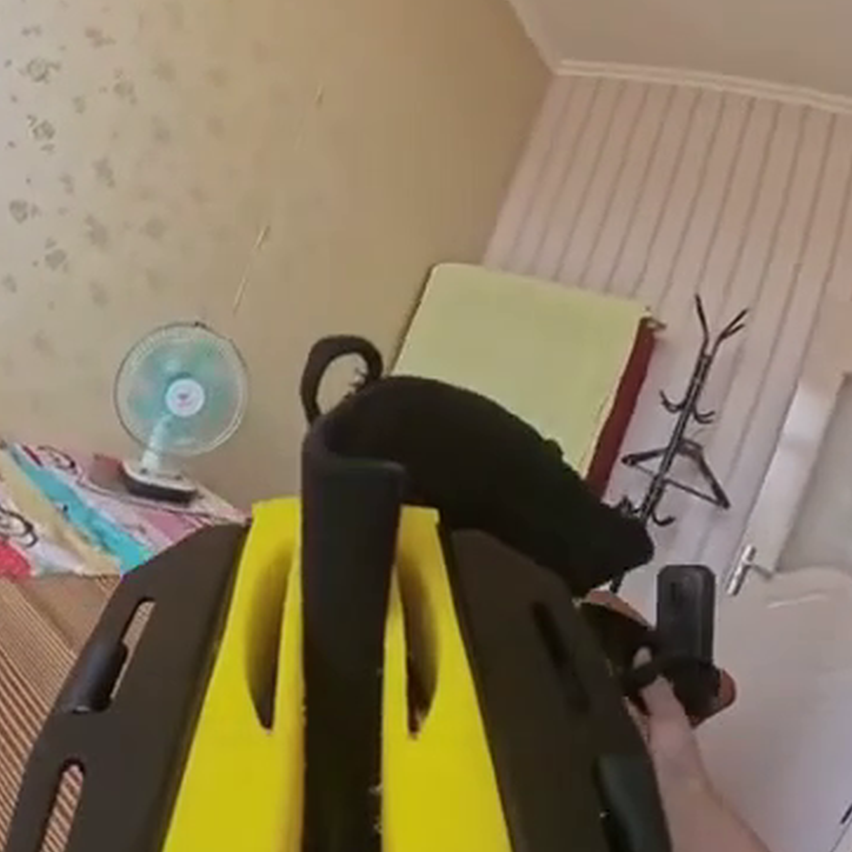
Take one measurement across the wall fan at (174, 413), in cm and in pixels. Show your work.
Real size ≈ 40.1 cm
Edges: (118, 413), (243, 413)
Size in the image = 243 - 118 = 125 px
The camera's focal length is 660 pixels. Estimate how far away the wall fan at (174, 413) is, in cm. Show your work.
Depth = focal length * real size / size in the image = 660 * 40.1 / 125 = 211.7 cm
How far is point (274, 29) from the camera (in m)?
2.047
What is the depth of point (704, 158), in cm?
283.6
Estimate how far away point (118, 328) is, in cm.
214.1
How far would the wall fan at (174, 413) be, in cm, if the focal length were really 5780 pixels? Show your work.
Depth = focal length * real size / size in the image = 5780 * 40.1 / 125 = 1854.2 cm
